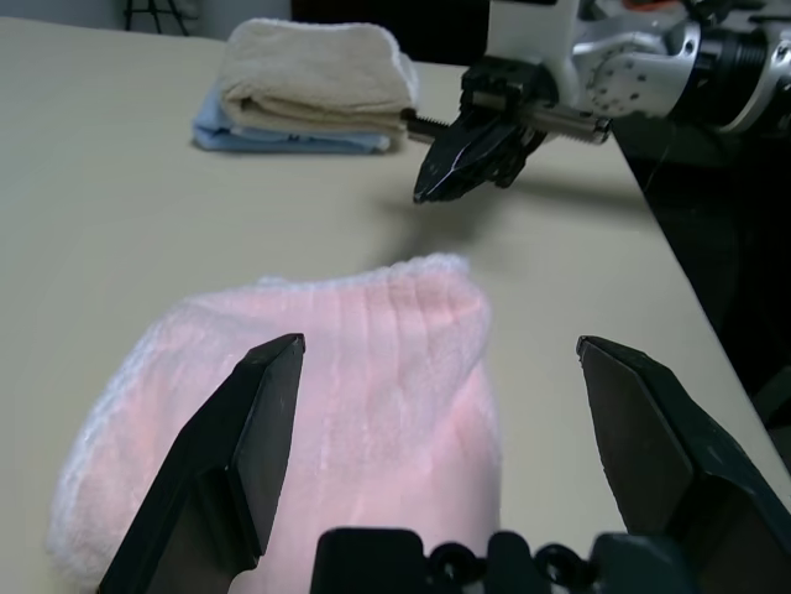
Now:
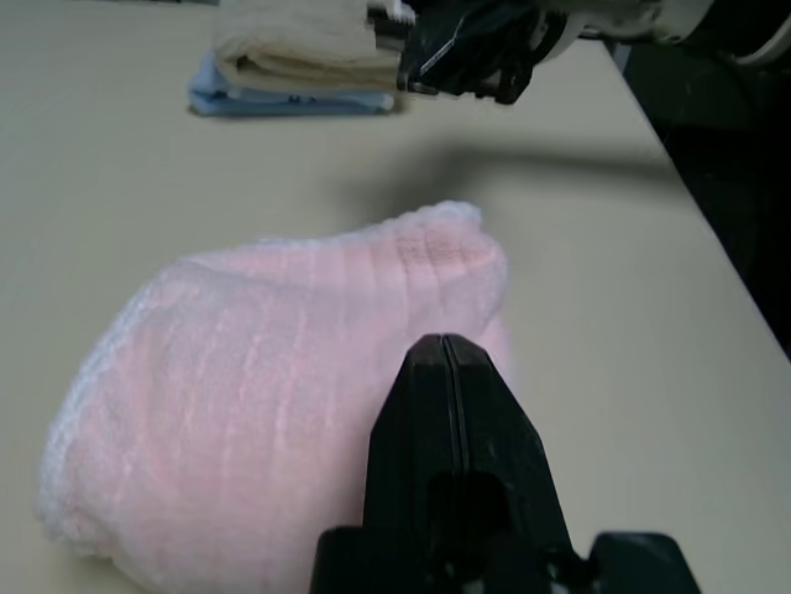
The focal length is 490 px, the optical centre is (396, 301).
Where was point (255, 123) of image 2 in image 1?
[256, 159]
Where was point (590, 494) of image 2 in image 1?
[568, 530]
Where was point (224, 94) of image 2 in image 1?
[227, 131]
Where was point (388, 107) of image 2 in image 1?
[384, 147]
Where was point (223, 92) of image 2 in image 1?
[226, 128]
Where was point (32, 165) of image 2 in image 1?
[39, 195]
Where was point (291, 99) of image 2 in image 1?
[290, 138]
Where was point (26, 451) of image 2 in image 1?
[31, 479]
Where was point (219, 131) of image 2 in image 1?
[221, 167]
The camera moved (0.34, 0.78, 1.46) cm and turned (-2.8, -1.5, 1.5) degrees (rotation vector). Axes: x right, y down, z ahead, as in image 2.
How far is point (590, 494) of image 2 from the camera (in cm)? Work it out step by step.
In image 1: (568, 530)
Lens distortion: small
Without the rotation = (568, 530) rotated by (2.8, 1.5, -1.5) degrees = (584, 499)
Disparity in x = 584 − 590 = -6 px, too small to triangulate
Depth ≈ 18.8 cm
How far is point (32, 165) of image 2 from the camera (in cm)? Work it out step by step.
In image 1: (39, 195)
Lens distortion: small
Without the rotation = (39, 195) rotated by (2.8, 1.5, -1.5) degrees = (51, 181)
Disparity in x = 51 − 32 = 19 px
Pixels from centre = 51 − 396 = -345 px
Depth = (focal length × move right − pixels from centre × move ahead) / disparity = (490 × 0.34 − (-345) × 1.46) / 19 = (166.6 − (-503.7)) / 19 = 670.3 / 19 = 35.3 cm
